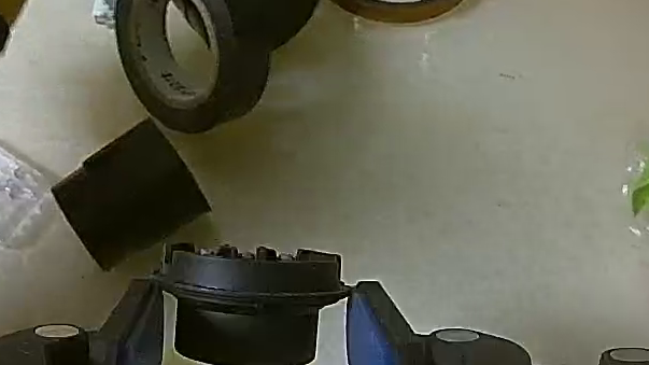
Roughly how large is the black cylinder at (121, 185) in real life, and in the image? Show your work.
True span ≈ 4.0 cm
Opposite edges: (97, 149), (158, 242)
Span in the image = √((158 − 97)² + (242 − 149)²) = 111 px
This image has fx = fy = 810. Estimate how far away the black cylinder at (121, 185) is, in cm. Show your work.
Depth = focal length × true span ÷ span in the image = 810 × 4.0 ÷ 111 = 29.2 cm
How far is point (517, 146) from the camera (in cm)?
31.5
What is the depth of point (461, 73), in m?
0.337
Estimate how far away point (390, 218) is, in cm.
30.4
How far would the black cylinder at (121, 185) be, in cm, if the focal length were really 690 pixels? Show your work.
Depth = focal length × true span ÷ span in the image = 690 × 4.0 ÷ 111 = 24.9 cm
